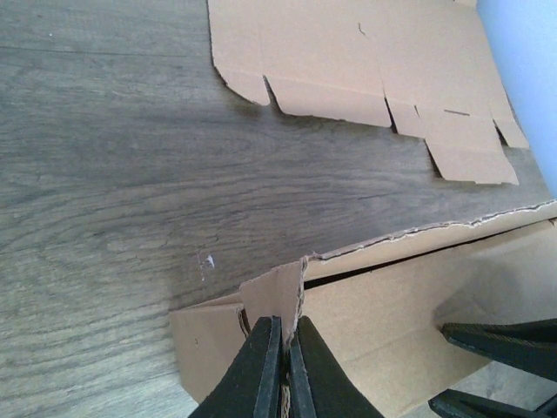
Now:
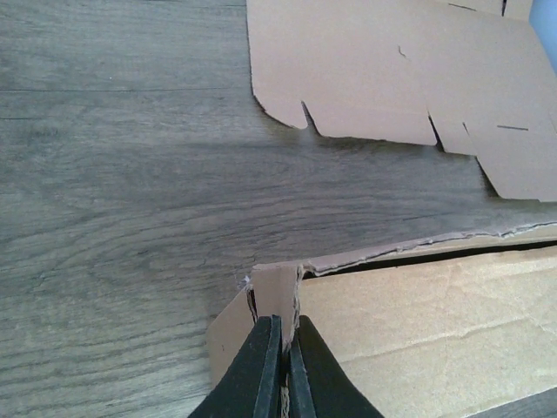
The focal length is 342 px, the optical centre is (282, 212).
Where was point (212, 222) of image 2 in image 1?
[173, 201]
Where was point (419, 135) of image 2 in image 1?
[375, 116]
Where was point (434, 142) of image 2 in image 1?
[389, 124]
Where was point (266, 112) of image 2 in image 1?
[228, 86]
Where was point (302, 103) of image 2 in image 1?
[264, 77]
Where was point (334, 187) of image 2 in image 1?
[295, 166]
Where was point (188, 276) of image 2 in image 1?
[149, 257]
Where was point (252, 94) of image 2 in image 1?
[213, 65]
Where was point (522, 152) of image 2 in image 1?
[464, 136]
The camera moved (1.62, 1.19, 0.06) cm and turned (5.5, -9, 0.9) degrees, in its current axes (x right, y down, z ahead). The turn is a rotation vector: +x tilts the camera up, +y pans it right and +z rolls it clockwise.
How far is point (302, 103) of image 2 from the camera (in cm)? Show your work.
In image 1: (264, 77)
Lens distortion: small
Corrected for the turn = (264, 77) rotated by (-5.5, 9, -0.9) degrees = (316, 113)
Disparity in x = 316 - 302 = 14 px
Pixels from centre = 316 - 282 = 34 px
Depth = (focal length * move right - pixels from centre * move ahead) / disparity = (342 * 1.62 - 34 * 0.06) / 14 = (554.04 - 2.04) / 14 = 552 / 14 = 39.4 cm
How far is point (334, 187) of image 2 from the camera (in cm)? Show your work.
In image 1: (295, 166)
Lens distortion: small
Corrected for the turn = (295, 166) rotated by (-5.5, 9, -0.9) degrees = (349, 198)
Disparity in x = 349 - 334 = 15 px
Pixels from centre = 349 - 282 = 67 px
Depth = (focal length * move right - pixels from centre * move ahead) / disparity = (342 * 1.62 - 67 * 0.06) / 15 = (554.04 - 4.02) / 15 = 550.02 / 15 = 36.7 cm
